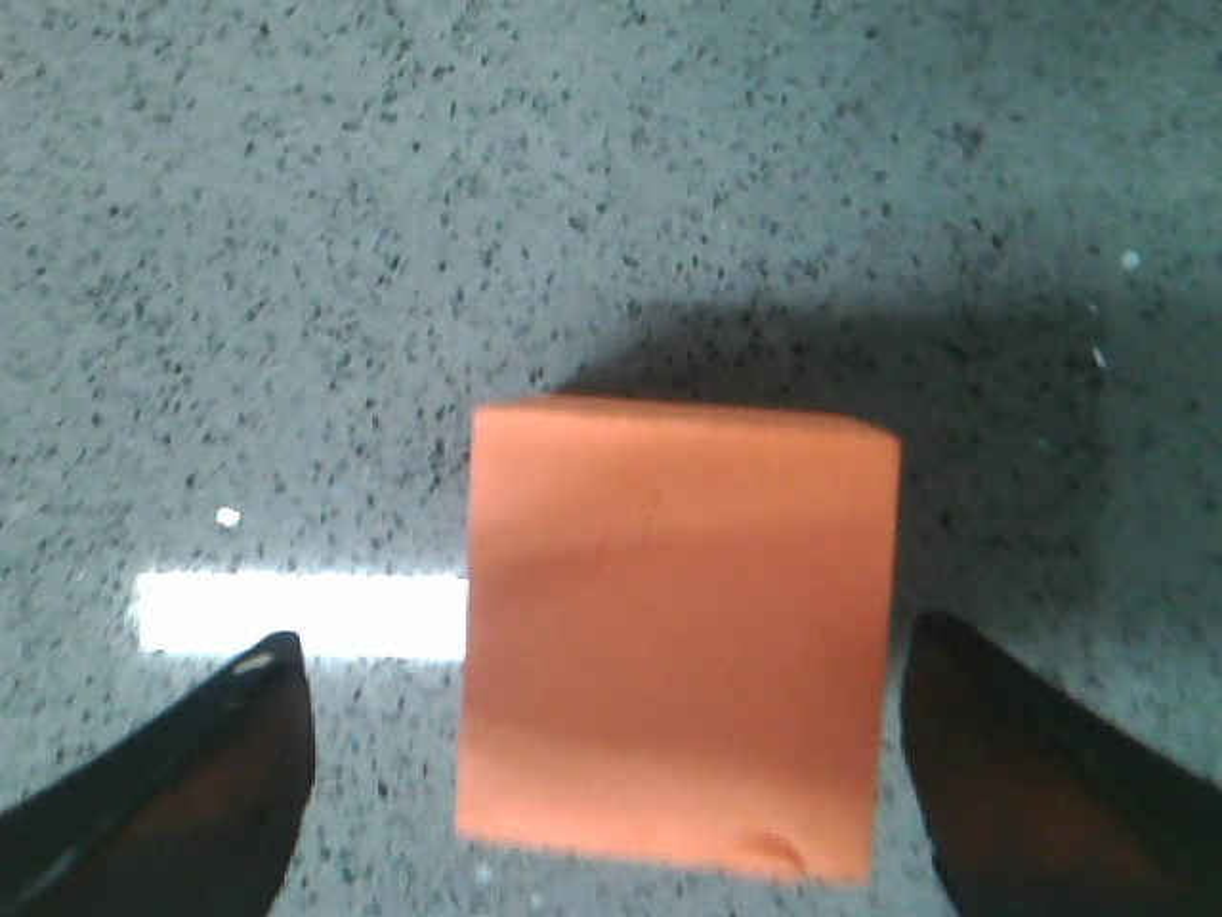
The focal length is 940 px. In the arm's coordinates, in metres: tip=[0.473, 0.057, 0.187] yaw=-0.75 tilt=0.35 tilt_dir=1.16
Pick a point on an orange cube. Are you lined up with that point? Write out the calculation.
Orange cube: at (680, 562)
Spot straight below the gripper: (642, 657)
Error right in the picture ≈ 0.005 m
Error up in the picture ≈ 0.013 m
Picture right, in the arm's axes = (cos(yaw), sin(yaw)) = (cos(-0.75), sin(-0.75)) = (0.732, -0.682)
Picture up, in the arm's axes = (-sin(yaw), cos(yaw)) = (0.682, 0.732)
Move = error right × picture right + error up × picture up = 0.005 × (0.732, -0.682) + 0.013 × (0.682, 0.732) = (0.013, 0.006) m
New position = tip + move = (0.473, 0.057) + (0.013, 0.006) = (0.486, 0.063) m
Length of the move = √(0.013² + 0.006²) = 0.014 m
Lined up (within 0.02 m)? 0.014 < 0.02, so yes
